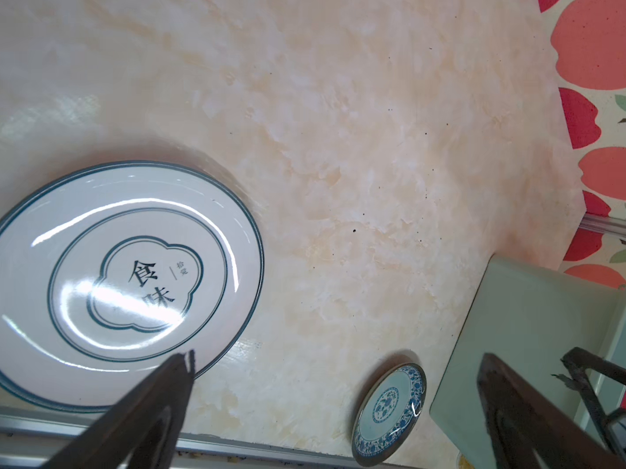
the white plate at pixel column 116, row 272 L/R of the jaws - left
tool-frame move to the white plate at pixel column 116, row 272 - left by 16.3 cm, then down by 5.9 cm, then forward by 11.3 cm
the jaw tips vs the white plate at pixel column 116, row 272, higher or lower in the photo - lower
